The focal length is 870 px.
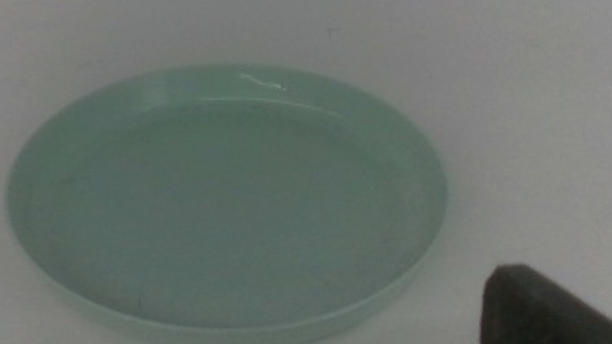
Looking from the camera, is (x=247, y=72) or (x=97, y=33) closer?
(x=247, y=72)

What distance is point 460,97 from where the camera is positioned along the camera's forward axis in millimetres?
474

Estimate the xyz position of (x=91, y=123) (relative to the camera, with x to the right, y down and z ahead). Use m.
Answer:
(-0.105, -0.023, 0.419)

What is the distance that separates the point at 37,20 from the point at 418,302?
0.324m

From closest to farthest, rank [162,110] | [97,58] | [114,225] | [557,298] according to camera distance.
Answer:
[557,298], [114,225], [162,110], [97,58]

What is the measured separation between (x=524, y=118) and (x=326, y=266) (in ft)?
0.524

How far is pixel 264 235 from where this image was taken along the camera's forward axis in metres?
0.367

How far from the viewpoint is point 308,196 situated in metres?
0.391

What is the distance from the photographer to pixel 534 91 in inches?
18.90

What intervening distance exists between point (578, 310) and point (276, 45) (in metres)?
0.425

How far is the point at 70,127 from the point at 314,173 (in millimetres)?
119

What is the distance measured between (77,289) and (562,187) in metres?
0.219

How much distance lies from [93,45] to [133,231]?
0.614 feet

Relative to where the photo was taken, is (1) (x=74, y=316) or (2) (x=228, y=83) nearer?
(1) (x=74, y=316)

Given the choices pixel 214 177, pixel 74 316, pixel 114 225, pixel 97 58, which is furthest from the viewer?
pixel 97 58

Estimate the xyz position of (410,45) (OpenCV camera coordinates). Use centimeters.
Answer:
(6.2, -7.5, 52.1)

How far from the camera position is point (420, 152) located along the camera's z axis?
407 millimetres

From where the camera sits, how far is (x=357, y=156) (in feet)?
1.379

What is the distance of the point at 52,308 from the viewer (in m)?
0.327

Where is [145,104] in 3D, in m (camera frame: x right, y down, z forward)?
(-0.082, -0.034, 0.438)

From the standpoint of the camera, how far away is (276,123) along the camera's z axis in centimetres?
43.9

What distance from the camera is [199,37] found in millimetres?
523

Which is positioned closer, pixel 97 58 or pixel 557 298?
pixel 557 298
